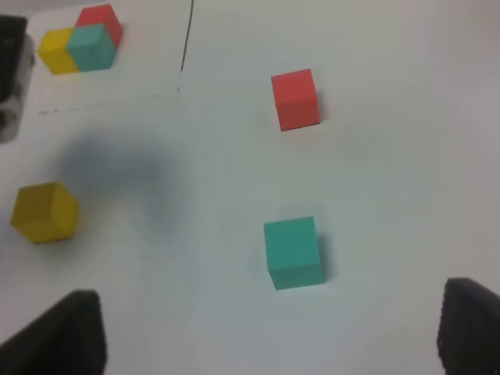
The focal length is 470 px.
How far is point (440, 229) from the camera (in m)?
0.38
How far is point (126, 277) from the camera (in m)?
0.40
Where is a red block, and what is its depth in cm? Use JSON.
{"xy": [294, 98], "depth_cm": 44.7}
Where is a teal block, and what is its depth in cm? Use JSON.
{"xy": [293, 251], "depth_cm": 34.9}
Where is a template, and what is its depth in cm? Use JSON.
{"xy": [78, 43], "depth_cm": 56.9}
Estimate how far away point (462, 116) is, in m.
0.45
